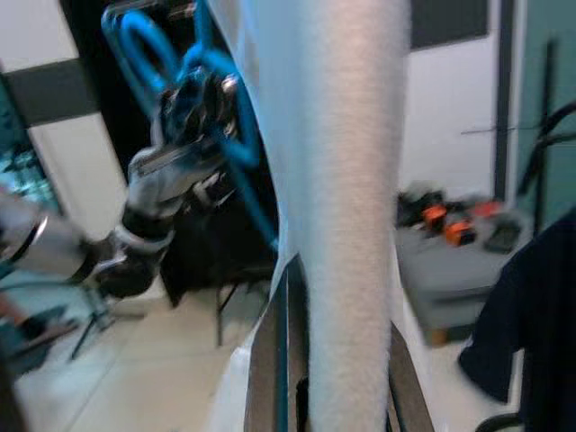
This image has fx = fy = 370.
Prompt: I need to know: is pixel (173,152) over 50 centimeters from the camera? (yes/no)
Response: No

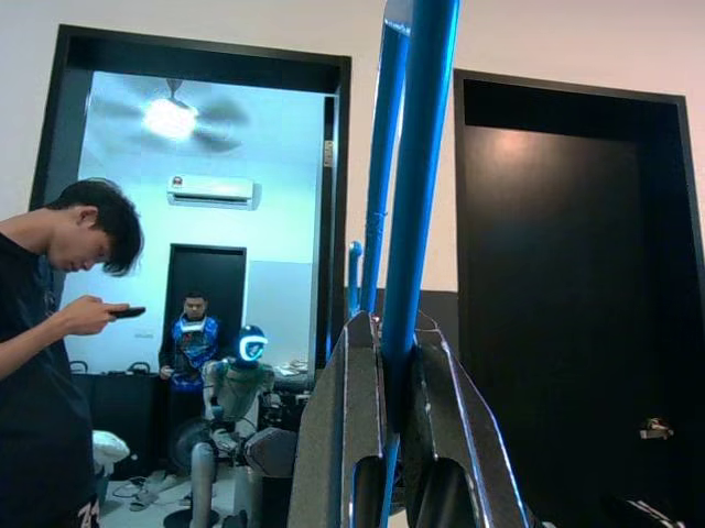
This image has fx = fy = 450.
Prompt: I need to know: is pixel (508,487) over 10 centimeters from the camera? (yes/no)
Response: No

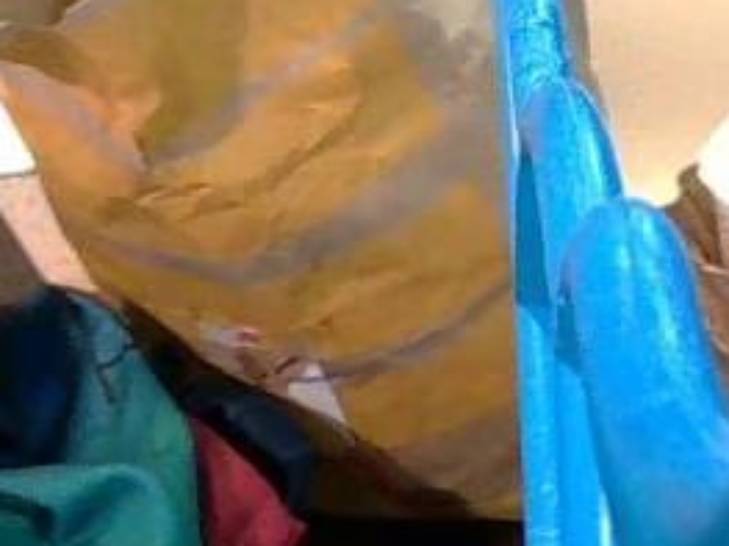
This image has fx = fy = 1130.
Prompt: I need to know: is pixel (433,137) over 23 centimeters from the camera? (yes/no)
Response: Yes

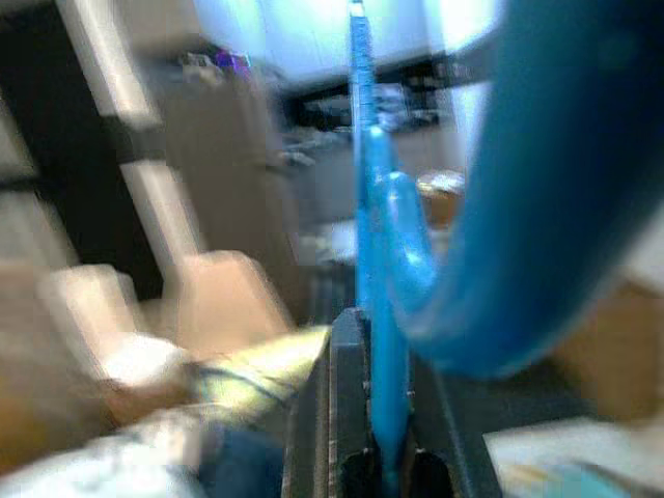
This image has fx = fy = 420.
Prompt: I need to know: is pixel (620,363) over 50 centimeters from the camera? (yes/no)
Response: Yes

